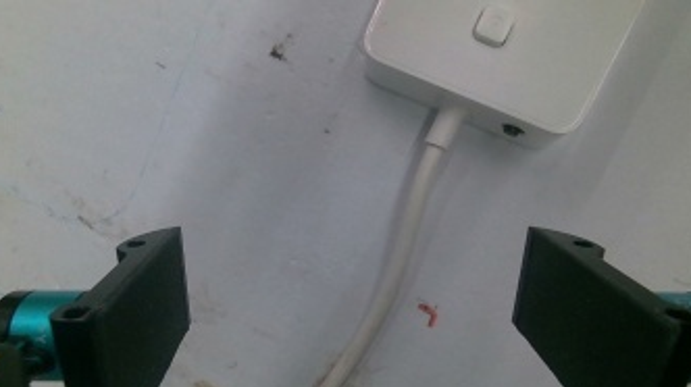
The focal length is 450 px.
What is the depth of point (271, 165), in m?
0.207
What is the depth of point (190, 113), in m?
0.214
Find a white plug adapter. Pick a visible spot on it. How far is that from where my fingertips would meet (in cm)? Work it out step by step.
Where the fingertips would meet: at (353, 275), depth ≈ 11.2 cm
White plug adapter: at (504, 57), depth ≈ 16.1 cm
Forward = object depth - fingertip depth = 16.1 - 11.2 = 4.9 cm
Right of the fingertips ≈ 5.9 cm
Down from the fingertips ≈ -7.5 cm
Total distance = sqrt(forward^2 + right^2 + down^2) = sqrt(4.9^2 + 5.9^2 + (-7.5)^2) = 10.7 cm
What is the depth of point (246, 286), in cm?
21.1
